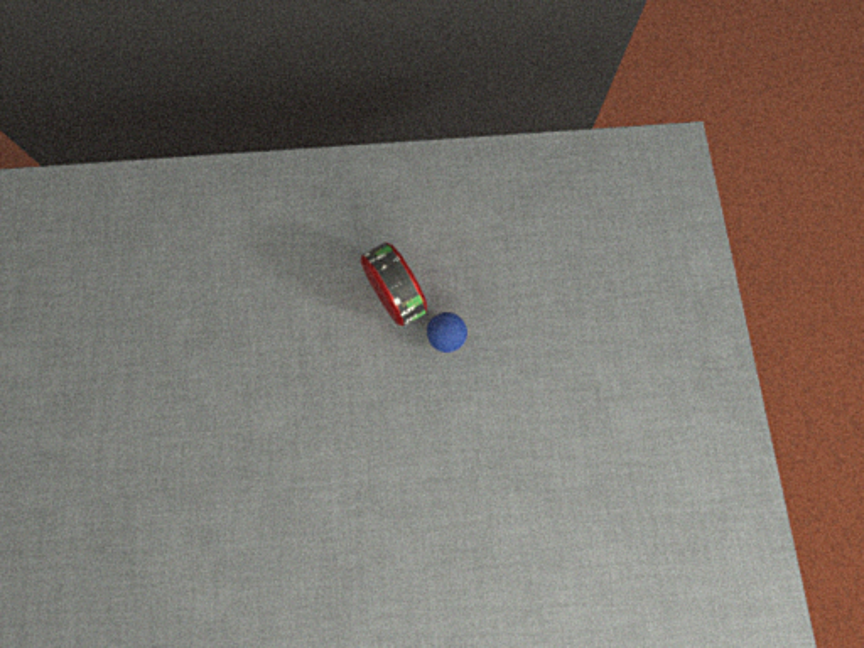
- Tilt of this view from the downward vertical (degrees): 16 degrees
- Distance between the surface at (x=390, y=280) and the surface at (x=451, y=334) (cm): 8.5 centimeters
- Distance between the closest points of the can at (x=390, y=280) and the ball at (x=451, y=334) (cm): 0.9 centimeters
